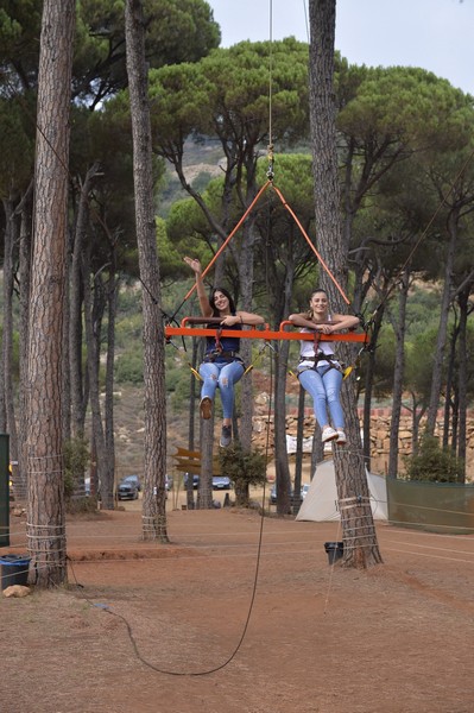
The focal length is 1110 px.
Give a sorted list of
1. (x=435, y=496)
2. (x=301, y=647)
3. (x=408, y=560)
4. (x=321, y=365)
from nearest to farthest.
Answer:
(x=321, y=365)
(x=301, y=647)
(x=408, y=560)
(x=435, y=496)

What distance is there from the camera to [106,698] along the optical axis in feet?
24.2

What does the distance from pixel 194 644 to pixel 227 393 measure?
2516 mm

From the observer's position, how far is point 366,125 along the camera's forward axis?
83.8 ft

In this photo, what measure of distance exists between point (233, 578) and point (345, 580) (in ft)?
4.49

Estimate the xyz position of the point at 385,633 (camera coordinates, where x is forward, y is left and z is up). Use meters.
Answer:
(9.92, -1.33, -2.48)

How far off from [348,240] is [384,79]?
3.83 metres

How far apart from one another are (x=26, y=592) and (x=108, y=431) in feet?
64.7

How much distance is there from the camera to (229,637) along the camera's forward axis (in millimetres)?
9555

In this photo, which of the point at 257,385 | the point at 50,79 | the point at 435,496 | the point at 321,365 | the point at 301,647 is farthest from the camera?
the point at 257,385

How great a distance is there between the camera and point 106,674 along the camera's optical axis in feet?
26.2

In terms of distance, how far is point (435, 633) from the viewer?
997 cm

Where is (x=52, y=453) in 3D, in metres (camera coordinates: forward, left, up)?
(11.27, 1.87, -0.98)

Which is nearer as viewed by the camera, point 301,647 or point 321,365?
point 321,365

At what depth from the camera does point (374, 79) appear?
2564 centimetres

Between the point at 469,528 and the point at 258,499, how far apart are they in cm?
2274

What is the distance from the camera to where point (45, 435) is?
37.0 feet

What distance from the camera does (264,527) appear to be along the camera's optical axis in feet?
68.0

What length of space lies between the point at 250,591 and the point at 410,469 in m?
13.4

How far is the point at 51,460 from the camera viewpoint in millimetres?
11258

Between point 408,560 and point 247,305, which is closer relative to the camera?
point 408,560

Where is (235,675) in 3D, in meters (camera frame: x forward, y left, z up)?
(8.22, 0.01, -2.36)

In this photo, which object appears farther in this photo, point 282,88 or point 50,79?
point 282,88
